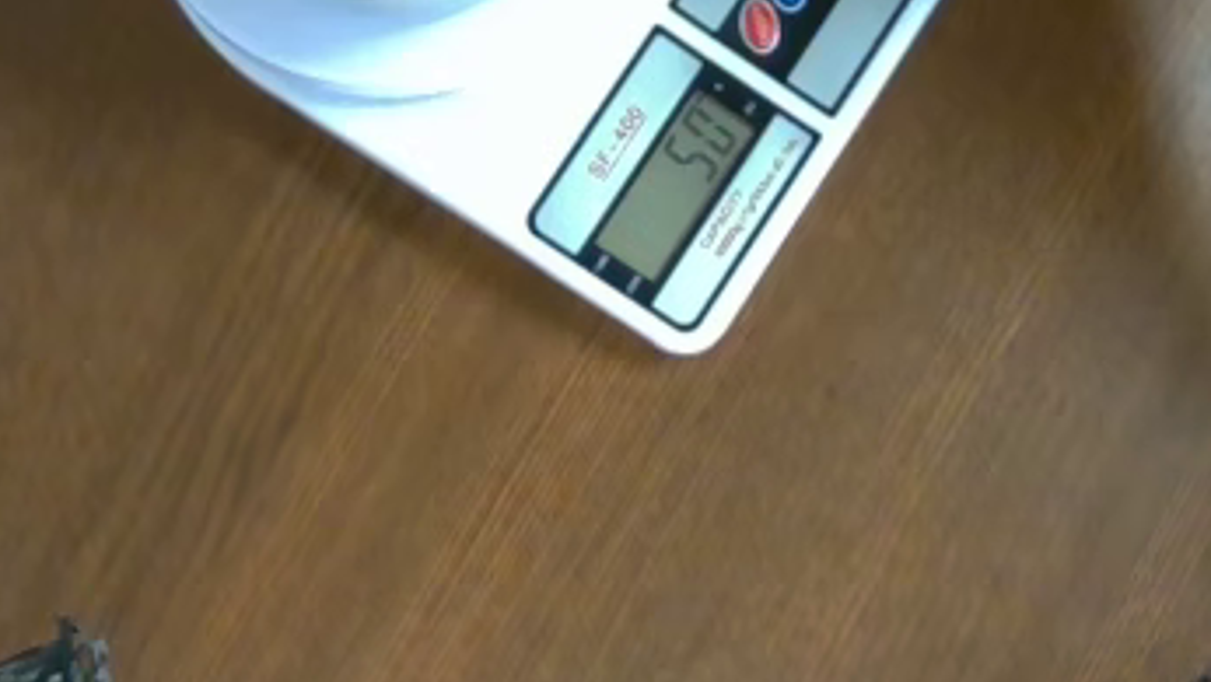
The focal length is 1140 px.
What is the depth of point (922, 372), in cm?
32.6
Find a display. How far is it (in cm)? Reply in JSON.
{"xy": [698, 155], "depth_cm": 31.5}
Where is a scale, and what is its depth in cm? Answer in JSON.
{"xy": [691, 54], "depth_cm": 31.6}
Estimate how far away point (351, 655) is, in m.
0.320
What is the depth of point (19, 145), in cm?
33.9
